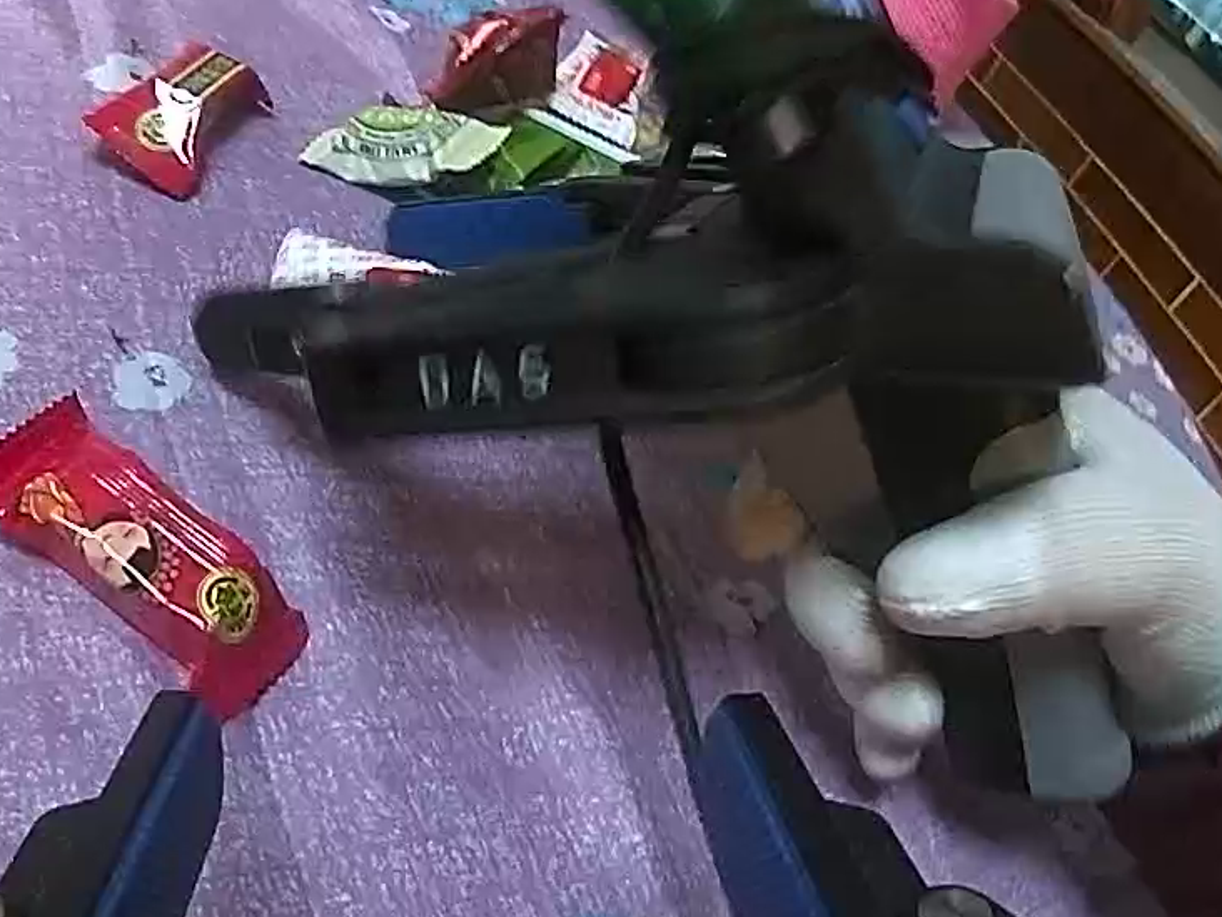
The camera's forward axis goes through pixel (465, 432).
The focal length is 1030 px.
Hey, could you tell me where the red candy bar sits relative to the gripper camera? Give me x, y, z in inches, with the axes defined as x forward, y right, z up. [6.9, -2.2, -0.8]
